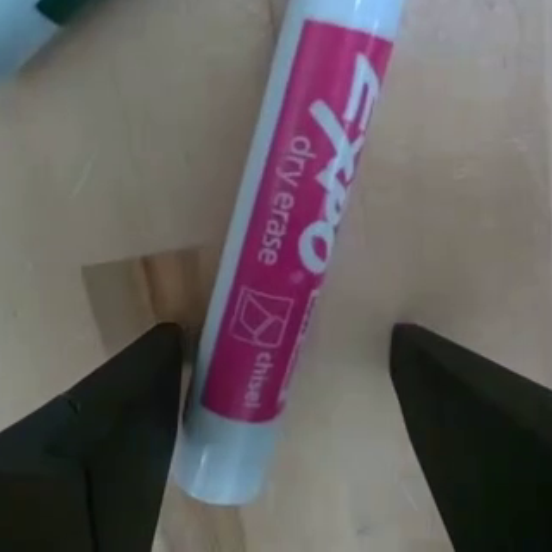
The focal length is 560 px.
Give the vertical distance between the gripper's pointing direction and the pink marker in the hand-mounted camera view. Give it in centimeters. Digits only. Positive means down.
-2.8

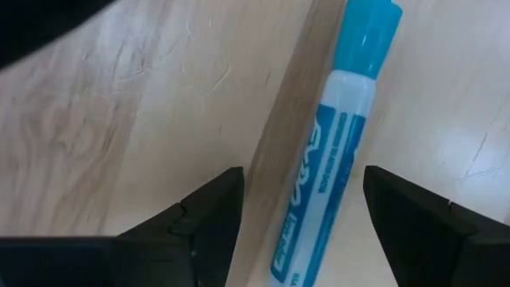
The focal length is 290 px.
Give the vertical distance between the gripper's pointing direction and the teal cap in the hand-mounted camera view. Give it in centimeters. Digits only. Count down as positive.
-5.3

